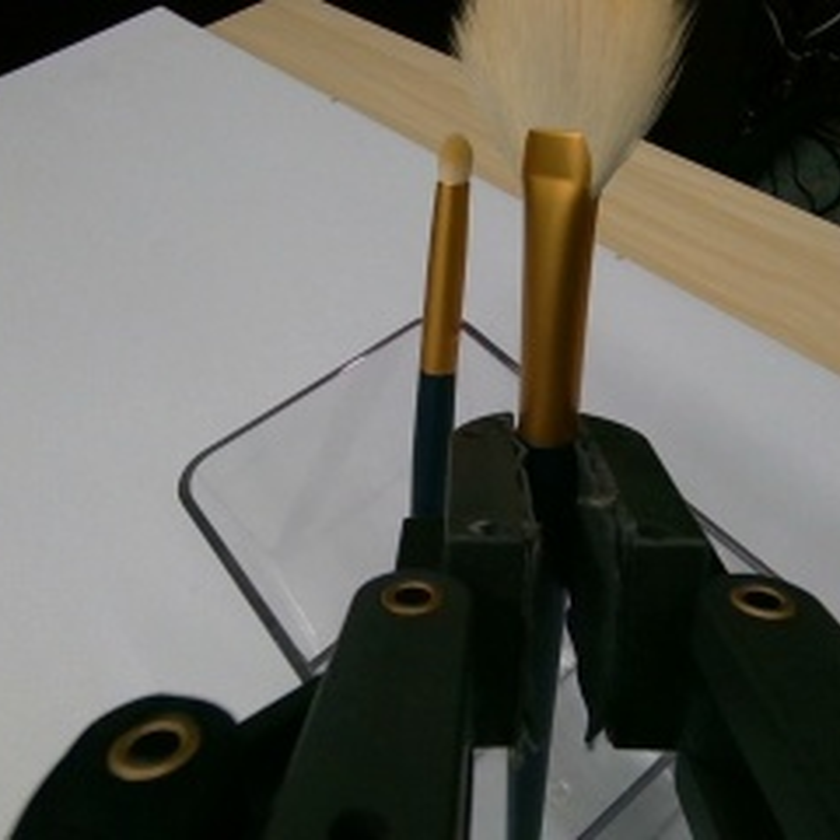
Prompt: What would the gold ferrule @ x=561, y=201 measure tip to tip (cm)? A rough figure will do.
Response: 4 cm

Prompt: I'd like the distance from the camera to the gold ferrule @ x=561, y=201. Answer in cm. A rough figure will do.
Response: 8 cm

